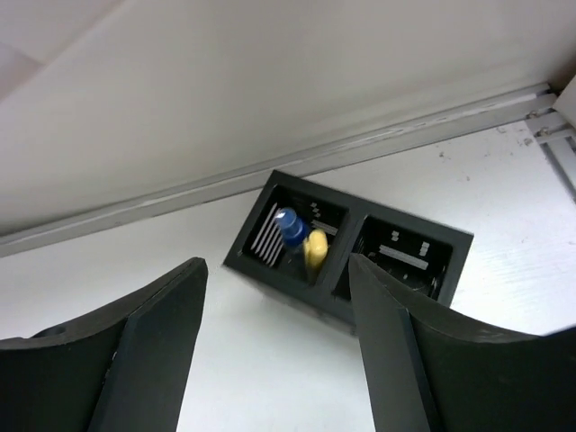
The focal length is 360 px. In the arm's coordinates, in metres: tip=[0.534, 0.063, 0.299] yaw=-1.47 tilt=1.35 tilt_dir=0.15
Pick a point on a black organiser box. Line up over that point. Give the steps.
Black organiser box: at (423, 252)
Spot straight below the gripper: (338, 346)
Gap right in the image ≈ 0.089 m
Gap up in the image ≈ 0.065 m
Image right, in the arm's axes = (cos(yaw), sin(yaw)) = (cos(-1.47), sin(-1.47)) = (0.101, -0.995)
Image up, in the arm's axes = (-sin(yaw), cos(yaw)) = (0.995, 0.101)
Move = gap right × image right + gap up × image up = 0.089 × (0.101, -0.995) + 0.065 × (0.995, 0.101) = (0.074, -0.082) m
New position = tip + move = (0.534, 0.063) + (0.074, -0.082) = (0.608, -0.019) m
Distance to move = √(0.074² + (-0.082)²) = 0.110 m
Lined up already (within 0.02 m)? 0.110 ≥ 0.02, so no
